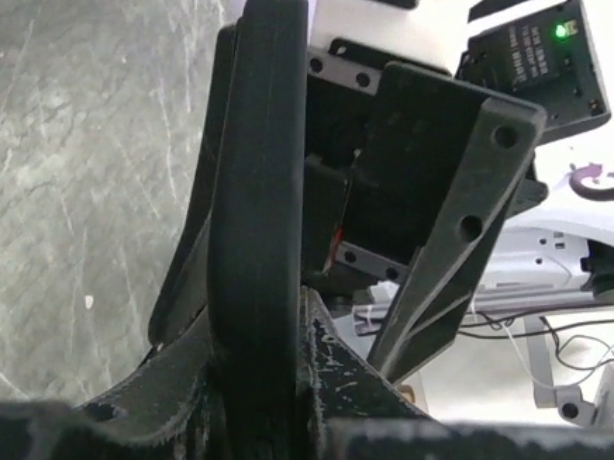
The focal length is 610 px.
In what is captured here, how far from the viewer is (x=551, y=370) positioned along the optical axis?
0.928 meters

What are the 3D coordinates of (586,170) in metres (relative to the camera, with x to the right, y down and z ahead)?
(0.190, -0.040, 0.415)

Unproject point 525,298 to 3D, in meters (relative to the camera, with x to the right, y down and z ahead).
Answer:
(0.315, 0.099, 0.879)

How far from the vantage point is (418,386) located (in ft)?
3.507

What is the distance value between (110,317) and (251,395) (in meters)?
0.408

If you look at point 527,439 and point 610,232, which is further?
point 610,232

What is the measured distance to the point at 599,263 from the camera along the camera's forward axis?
0.519 metres

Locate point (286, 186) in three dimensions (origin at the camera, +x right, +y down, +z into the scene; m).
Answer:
(-0.003, -0.006, 0.078)

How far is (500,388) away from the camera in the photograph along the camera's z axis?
1.145 m

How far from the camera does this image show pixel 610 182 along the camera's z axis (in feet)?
1.374

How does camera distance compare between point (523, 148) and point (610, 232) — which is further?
point (610, 232)

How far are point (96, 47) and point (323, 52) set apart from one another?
0.332m

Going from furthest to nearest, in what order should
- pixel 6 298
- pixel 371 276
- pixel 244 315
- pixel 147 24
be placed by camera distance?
pixel 147 24 > pixel 6 298 > pixel 371 276 > pixel 244 315

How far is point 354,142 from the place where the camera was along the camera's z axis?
24.5cm

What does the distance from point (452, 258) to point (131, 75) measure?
0.417m

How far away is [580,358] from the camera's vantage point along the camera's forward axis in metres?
0.939

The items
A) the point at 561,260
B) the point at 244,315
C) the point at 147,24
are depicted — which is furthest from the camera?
the point at 147,24

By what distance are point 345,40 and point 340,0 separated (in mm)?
15

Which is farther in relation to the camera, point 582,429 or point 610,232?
point 610,232

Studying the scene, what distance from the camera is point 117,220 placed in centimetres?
49.0

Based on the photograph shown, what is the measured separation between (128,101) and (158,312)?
356mm

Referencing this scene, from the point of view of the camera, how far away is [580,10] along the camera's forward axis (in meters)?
0.265

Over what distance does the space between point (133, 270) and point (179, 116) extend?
0.586 ft
